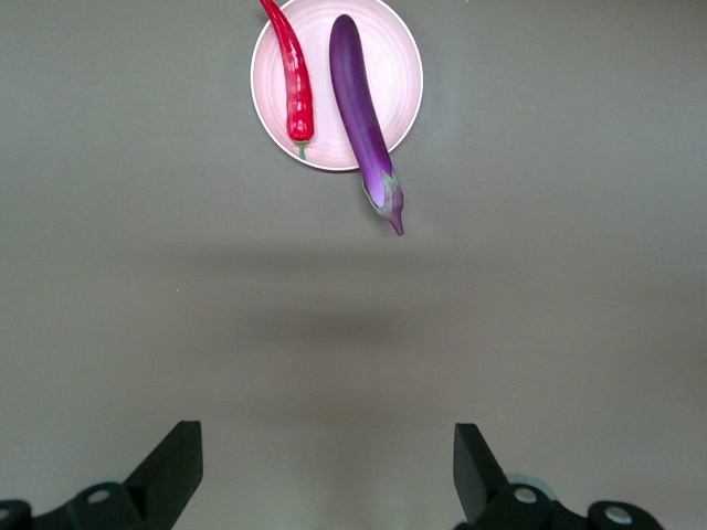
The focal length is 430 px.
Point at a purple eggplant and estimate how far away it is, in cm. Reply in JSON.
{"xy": [381, 187], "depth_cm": 47.0}
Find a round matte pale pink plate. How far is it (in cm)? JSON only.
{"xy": [393, 65], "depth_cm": 50.2}
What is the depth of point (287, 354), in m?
0.57
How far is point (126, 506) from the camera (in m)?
0.10
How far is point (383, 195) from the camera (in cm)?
47.2
